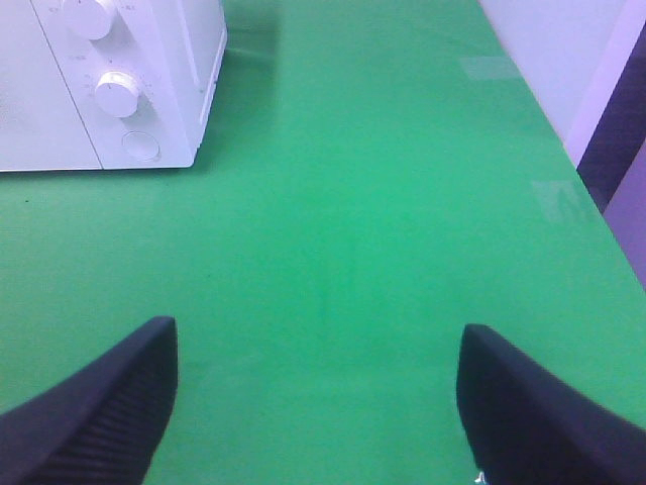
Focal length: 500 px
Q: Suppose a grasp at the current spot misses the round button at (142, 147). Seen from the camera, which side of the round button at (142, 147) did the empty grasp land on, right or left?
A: right
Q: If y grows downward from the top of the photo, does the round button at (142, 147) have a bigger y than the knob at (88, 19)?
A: yes
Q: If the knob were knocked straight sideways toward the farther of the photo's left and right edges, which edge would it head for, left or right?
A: right
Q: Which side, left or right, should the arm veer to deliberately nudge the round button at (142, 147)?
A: left
